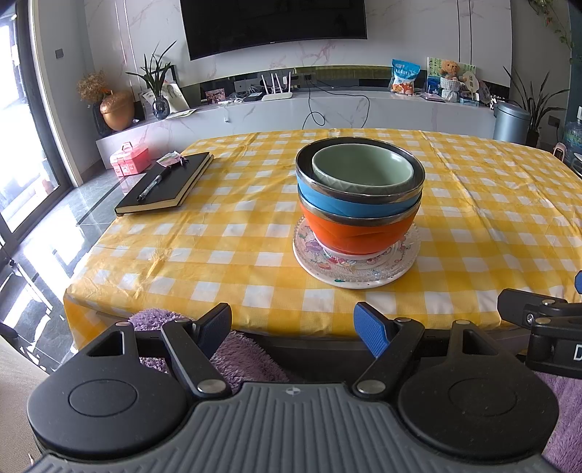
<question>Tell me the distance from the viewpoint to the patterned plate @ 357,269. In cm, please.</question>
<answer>~28 centimeters</answer>
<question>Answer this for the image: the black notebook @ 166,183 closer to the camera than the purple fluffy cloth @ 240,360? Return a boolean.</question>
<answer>false</answer>
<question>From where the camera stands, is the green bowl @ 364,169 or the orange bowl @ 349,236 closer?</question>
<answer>the orange bowl</answer>
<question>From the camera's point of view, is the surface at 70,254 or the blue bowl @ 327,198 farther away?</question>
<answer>the surface at 70,254</answer>
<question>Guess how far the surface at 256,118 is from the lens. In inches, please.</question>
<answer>~65 inches</answer>
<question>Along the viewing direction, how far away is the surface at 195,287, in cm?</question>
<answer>~30 centimeters</answer>
